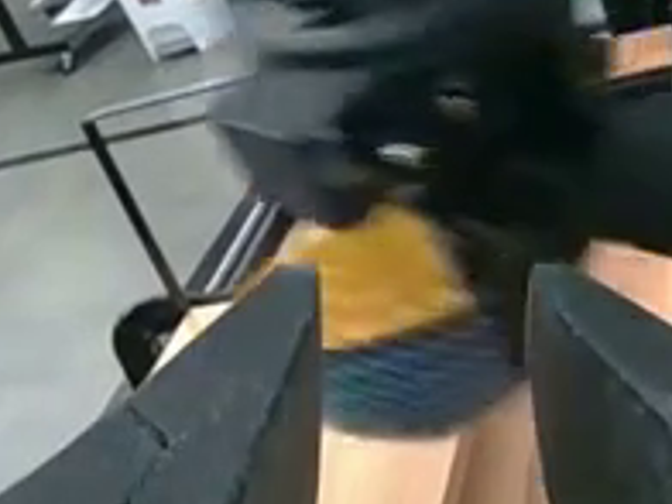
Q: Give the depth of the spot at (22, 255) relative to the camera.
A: 332.2 cm.
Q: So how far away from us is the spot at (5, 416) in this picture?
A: 258.5 cm.
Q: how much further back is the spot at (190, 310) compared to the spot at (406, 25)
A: 44.4 cm.
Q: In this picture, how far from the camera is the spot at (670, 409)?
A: 7.6 cm.
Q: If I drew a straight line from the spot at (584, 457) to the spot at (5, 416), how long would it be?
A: 263.7 cm.
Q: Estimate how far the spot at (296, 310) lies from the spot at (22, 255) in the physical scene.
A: 335.9 cm.
